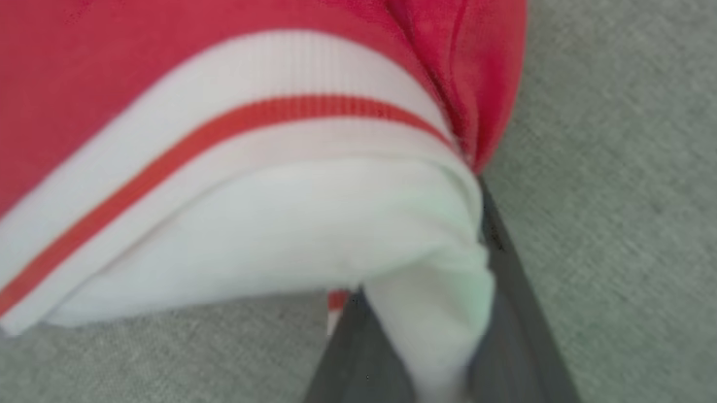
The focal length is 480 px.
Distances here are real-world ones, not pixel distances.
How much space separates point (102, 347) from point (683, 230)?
12.7cm

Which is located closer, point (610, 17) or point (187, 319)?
point (610, 17)

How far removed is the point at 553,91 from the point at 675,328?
0.06m

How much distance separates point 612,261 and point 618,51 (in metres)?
0.04

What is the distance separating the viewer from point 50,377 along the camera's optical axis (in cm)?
11.4

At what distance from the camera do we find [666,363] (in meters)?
0.10

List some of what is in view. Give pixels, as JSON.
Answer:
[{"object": "garment", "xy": [155, 1]}]

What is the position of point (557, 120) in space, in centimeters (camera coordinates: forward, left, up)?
(9.1, -4.0, 1.6)

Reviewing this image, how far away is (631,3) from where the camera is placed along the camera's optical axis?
84 millimetres

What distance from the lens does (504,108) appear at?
0.09 m

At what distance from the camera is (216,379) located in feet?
0.36

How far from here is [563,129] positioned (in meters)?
0.09

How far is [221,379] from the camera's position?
0.362 feet

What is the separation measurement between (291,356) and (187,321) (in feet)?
0.07

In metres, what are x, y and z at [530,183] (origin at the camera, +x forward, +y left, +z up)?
(0.094, -0.035, 0.004)

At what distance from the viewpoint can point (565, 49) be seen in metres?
0.09

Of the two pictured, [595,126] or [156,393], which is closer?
[595,126]
